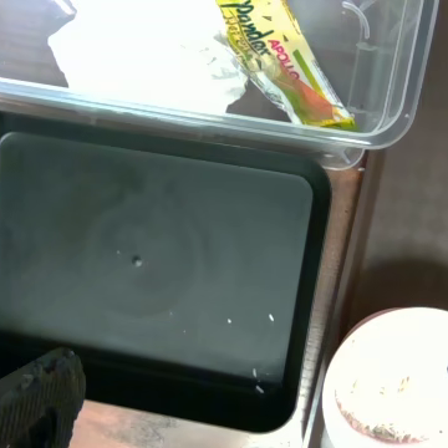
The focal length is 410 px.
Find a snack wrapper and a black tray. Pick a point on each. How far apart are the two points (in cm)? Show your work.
Snack wrapper: pixel (269, 45), depth ≈ 27.6 cm
Black tray: pixel (126, 244), depth ≈ 31.0 cm
Gap in the image plane ≈ 17.6 cm
Depth gap = 31.0 − 27.6 = 3.4 cm
Straight-line distance = √(gap in the image plane² + depth gap²) = √(17.6² + 3.4²) = 17.9 cm
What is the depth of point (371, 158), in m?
0.29
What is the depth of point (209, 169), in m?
0.30
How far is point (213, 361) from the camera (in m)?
0.31
